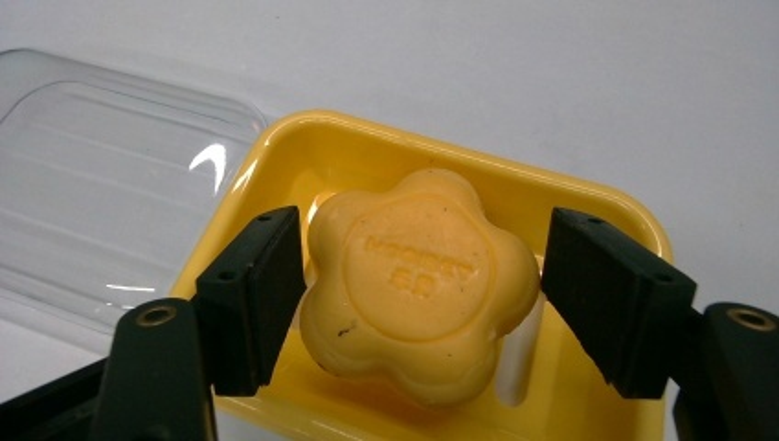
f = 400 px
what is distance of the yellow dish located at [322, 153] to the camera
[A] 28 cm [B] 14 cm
[B]
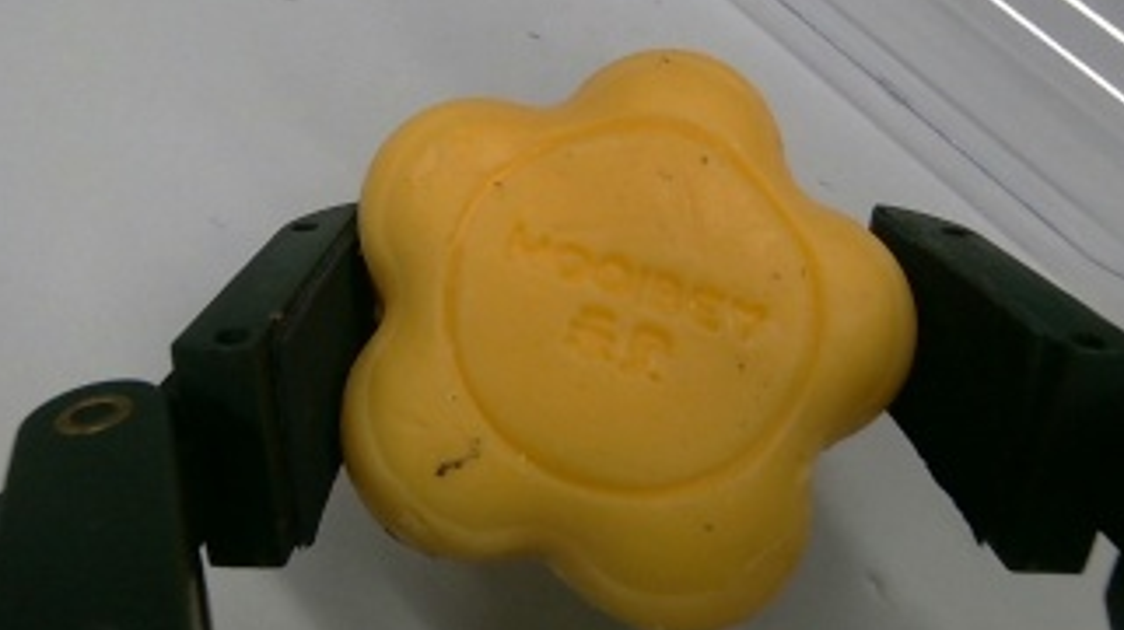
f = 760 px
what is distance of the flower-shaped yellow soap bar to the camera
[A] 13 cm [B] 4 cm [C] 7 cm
[C]
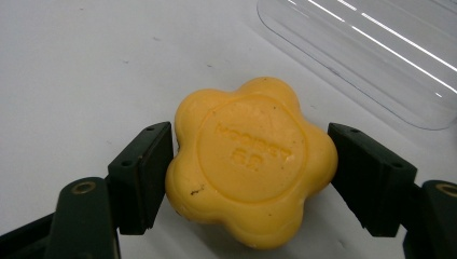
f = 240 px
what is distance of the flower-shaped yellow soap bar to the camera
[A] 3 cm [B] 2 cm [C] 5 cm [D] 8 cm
[D]
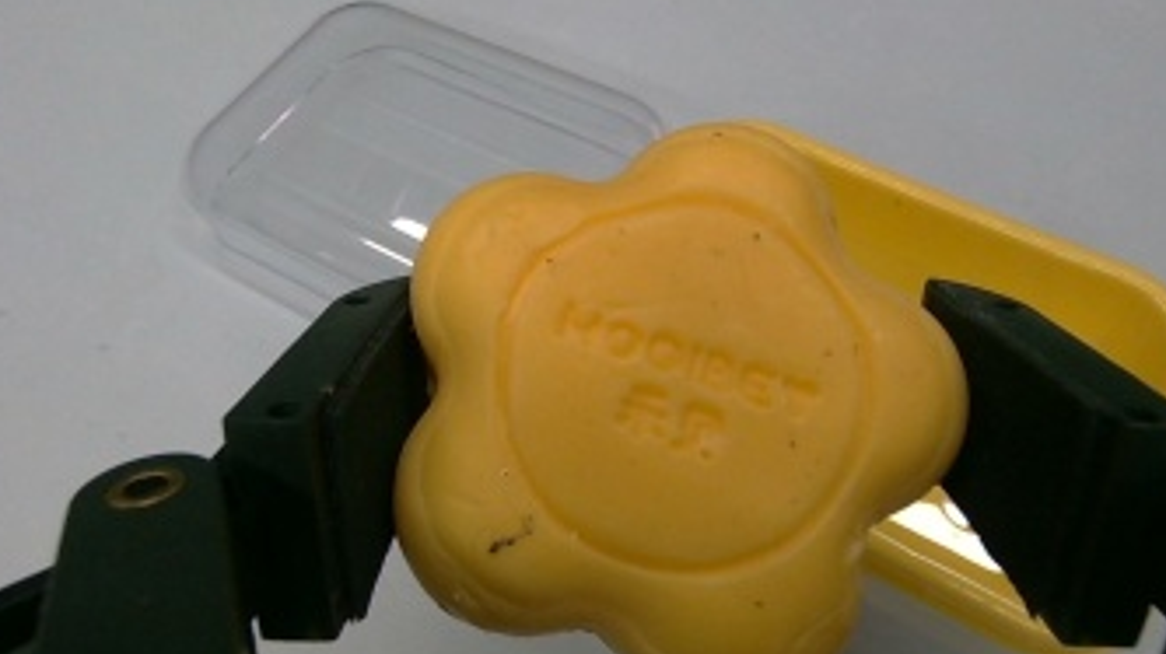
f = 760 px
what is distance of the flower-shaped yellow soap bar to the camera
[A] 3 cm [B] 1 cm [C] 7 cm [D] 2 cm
[C]
